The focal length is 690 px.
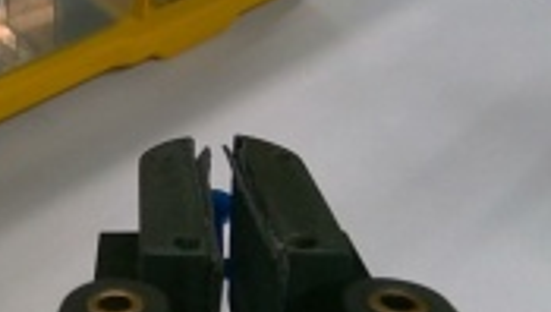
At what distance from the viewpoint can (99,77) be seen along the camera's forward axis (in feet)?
1.127

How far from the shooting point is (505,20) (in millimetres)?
461

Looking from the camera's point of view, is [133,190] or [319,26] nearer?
[133,190]

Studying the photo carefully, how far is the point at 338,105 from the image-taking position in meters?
0.369

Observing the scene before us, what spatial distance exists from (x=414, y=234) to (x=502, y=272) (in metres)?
0.038

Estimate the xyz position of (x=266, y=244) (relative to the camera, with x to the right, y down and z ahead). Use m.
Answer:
(-0.001, 0.009, 0.074)

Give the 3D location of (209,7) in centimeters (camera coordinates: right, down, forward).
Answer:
(-3.7, -8.0, 36.9)

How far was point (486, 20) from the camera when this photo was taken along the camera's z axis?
0.457m

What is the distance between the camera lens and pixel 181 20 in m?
0.356

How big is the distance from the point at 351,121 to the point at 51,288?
0.586ft

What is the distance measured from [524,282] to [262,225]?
10.32 inches

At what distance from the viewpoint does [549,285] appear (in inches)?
12.39

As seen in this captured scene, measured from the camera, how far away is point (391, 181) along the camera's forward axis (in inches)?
13.35

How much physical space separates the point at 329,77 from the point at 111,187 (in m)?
0.145

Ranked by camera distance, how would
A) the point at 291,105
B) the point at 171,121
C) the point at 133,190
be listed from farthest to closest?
the point at 291,105, the point at 171,121, the point at 133,190

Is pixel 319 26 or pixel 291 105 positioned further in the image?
pixel 319 26

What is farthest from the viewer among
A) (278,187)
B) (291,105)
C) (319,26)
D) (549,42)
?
(549,42)

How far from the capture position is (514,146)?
37.5 cm

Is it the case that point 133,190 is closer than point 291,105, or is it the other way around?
point 133,190

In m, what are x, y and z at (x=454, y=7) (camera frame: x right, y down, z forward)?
(0.110, -0.093, 0.460)

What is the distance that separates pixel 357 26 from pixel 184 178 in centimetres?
35.4

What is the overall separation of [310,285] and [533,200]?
302 millimetres

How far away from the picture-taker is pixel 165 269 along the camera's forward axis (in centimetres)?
6.8
